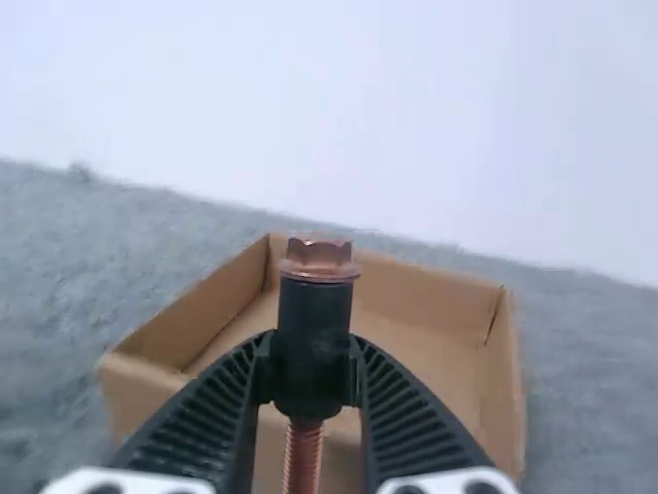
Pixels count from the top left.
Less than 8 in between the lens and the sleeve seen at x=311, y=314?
yes
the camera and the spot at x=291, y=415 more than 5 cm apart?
yes
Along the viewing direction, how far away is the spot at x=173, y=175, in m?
0.556 m
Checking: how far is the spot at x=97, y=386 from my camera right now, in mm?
232 mm
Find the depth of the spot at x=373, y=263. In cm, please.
32.0 cm
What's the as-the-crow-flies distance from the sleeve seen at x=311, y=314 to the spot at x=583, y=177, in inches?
16.5 in
